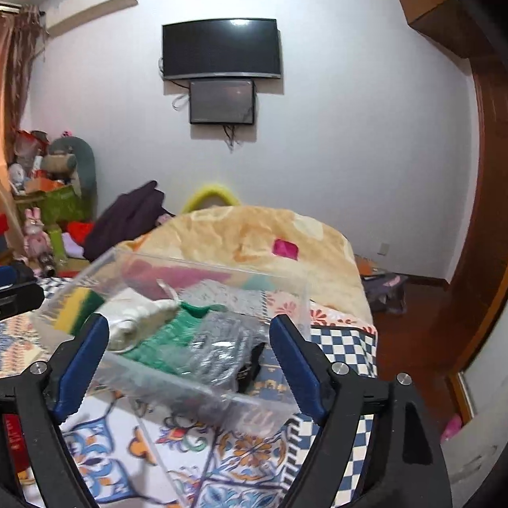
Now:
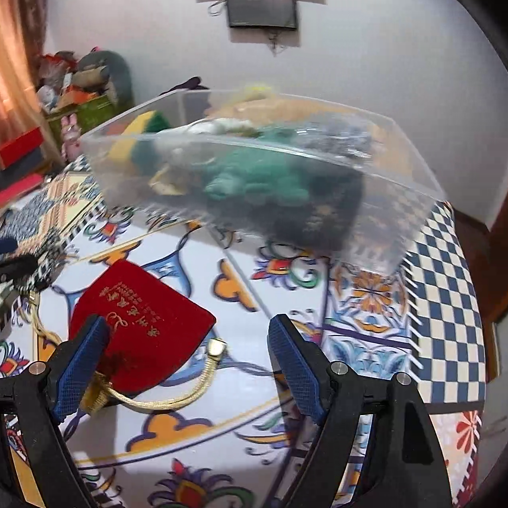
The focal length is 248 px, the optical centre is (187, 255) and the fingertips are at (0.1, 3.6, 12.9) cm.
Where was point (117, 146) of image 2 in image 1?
[60, 320]
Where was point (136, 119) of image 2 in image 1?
[74, 296]
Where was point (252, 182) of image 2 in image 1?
[153, 383]
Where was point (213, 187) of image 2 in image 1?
[129, 376]
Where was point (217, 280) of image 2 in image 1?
[131, 442]
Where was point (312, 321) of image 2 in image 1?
[195, 475]
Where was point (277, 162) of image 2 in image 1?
[167, 380]
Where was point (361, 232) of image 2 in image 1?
[245, 410]
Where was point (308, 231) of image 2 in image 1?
[199, 412]
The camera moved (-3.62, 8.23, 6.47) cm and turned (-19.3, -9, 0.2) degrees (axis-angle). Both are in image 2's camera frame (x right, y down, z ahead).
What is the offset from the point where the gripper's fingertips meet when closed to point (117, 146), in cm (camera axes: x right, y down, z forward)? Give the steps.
Match in image 1: (60, 320)
Lens distortion: too large to triangulate
Depth: about 16.2 cm
Right of the camera: about -5.1 cm
Down from the camera: about -7.9 cm
From the fingertips = (right, down, depth) - fingertips = (-5.1, -7.9, 16.2) - (0.1, 3.6, 12.9) = (-5.2, -11.5, 3.3) cm
Between the fingers? no
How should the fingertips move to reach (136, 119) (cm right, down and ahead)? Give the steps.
Match in image 1: (74, 296)
Lens distortion: too large to triangulate
Depth: about 20.8 cm
Right of the camera: about -4.9 cm
Down from the camera: about -13.0 cm
From the fingertips = (right, down, depth) - fingertips = (-4.9, -13.0, 20.8) - (0.1, 3.6, 12.9) = (-5.0, -16.6, 7.9) cm
Between the fingers? no
